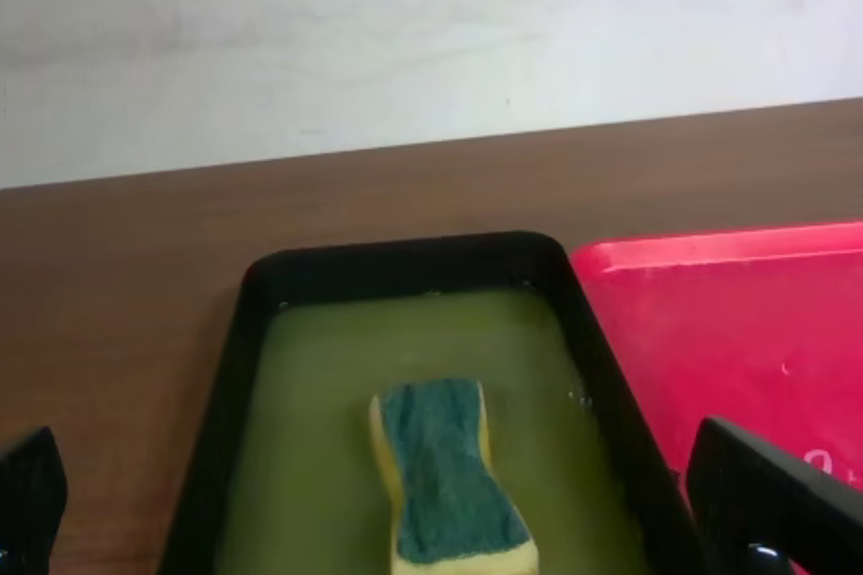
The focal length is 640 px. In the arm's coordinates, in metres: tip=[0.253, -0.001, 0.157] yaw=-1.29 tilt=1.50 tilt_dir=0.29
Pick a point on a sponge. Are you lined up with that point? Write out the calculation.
Sponge: at (463, 542)
Spot straight below the gripper: below the picture
Offset right in the picture ≈ 0.019 m
Offset up in the picture ≈ 0.076 m
Picture right, in the arm's axes = (cos(yaw), sin(yaw)) = (cos(-1.29), sin(-1.29)) = (0.277, -0.961)
Picture up, in the arm's axes = (-sin(yaw), cos(yaw)) = (0.961, 0.277)
Move = offset right × picture right + offset up × picture up = 0.019 × (0.277, -0.961) + 0.076 × (0.961, 0.277) = (0.078, 0.003) m
New position = tip + move = (0.253, -0.001) + (0.078, 0.003) = (0.331, 0.002) m
Distance to move = √(0.078² + 0.003²) = 0.078 m
Lined up (within 0.02 m)? 0.078 ≥ 0.02, so no
